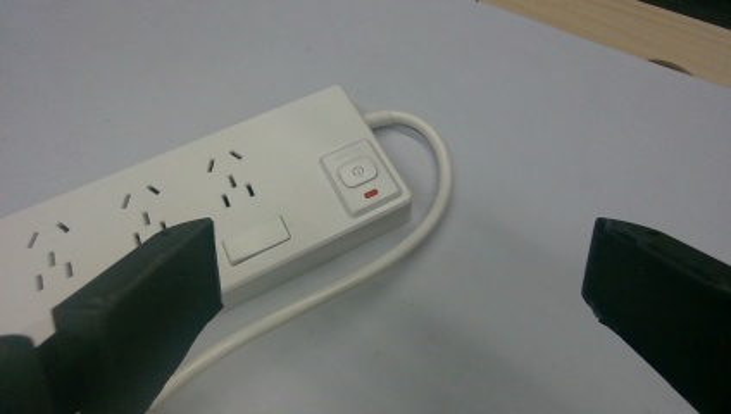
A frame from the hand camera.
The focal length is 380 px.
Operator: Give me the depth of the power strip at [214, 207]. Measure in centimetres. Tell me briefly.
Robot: The camera is 18.2 centimeters from the power strip at [214, 207].
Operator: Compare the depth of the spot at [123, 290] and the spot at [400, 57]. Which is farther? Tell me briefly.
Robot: The spot at [400, 57] is more distant.
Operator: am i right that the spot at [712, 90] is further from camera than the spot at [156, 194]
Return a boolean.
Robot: true
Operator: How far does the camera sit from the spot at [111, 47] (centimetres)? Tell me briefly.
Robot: Depth: 27.2 centimeters.
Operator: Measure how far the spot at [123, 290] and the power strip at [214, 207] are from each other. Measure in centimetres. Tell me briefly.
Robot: Approximately 12.6 centimeters.
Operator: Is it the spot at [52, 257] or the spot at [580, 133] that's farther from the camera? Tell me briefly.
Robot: The spot at [580, 133] is the farther one.
